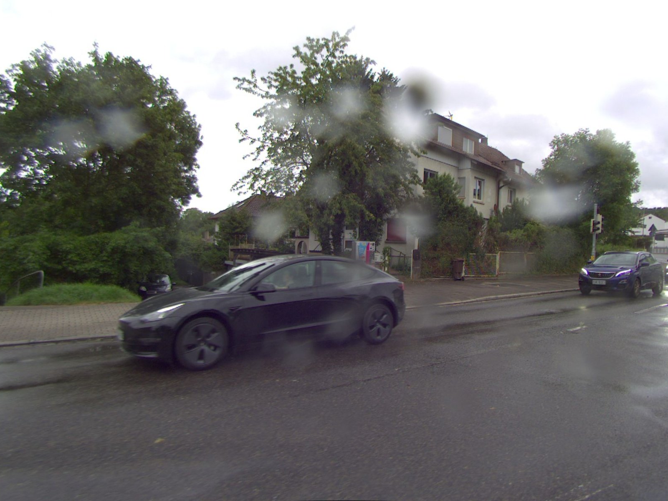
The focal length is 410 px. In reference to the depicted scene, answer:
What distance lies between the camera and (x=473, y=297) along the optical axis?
12841 mm

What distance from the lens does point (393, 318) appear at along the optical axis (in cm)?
710

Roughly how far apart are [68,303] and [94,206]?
12.1 meters

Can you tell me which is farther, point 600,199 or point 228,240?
point 228,240

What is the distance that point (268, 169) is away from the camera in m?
19.6

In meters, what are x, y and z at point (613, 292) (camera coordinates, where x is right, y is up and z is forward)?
(10.03, -1.44, 14.43)

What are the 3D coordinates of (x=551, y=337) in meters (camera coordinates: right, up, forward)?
(3.87, -1.49, 7.19)

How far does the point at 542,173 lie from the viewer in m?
25.2

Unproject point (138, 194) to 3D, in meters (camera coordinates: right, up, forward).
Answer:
(-10.36, 2.85, 22.23)

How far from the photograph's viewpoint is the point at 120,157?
76.0ft

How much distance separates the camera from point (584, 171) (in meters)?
23.7

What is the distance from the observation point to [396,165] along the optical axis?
773 inches

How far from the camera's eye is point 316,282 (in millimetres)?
6506

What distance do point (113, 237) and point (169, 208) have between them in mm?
4224

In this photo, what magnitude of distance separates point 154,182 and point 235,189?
468 cm

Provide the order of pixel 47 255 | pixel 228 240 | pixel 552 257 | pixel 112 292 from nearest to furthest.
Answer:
pixel 112 292
pixel 47 255
pixel 552 257
pixel 228 240

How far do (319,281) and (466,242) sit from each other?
13.7 metres

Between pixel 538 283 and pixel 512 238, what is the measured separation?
14.1 feet

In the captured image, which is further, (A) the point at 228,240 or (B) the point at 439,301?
(A) the point at 228,240

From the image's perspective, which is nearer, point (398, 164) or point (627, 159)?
point (398, 164)

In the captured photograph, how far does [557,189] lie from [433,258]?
13743mm

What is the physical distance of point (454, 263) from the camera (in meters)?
18.2

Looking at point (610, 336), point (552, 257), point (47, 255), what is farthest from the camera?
point (552, 257)
